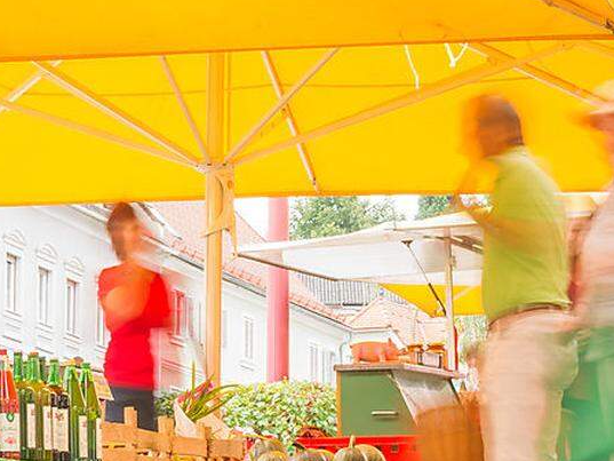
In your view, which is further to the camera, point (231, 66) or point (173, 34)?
point (231, 66)

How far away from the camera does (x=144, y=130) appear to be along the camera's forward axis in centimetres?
1118

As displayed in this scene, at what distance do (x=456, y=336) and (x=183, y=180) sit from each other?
270 cm

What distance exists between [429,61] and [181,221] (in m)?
35.6

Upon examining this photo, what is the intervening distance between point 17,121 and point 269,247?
5399mm

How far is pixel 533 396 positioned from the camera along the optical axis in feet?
20.7

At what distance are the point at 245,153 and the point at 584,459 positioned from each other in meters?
4.75

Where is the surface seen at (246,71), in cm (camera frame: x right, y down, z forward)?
(-42, -109, 1259)

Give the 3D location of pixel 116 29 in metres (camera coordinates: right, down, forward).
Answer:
(-0.88, -0.93, 8.43)

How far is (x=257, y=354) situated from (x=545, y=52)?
43.6m

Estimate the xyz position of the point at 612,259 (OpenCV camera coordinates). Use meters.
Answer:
(1.08, 0.10, 6.53)

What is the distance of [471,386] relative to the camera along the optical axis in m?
13.0

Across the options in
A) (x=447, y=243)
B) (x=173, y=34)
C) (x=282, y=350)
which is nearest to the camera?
(x=173, y=34)

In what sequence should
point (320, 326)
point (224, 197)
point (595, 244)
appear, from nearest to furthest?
point (595, 244) < point (224, 197) < point (320, 326)

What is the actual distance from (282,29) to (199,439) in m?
1.92

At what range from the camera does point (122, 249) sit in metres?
9.03

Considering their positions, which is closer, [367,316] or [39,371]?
[39,371]

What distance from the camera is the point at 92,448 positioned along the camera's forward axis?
7.07m

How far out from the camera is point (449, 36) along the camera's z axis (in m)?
8.14

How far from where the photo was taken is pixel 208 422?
8723mm

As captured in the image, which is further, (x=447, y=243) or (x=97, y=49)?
(x=447, y=243)

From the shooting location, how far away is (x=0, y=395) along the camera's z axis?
6.44 meters

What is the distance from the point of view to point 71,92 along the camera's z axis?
11520 millimetres
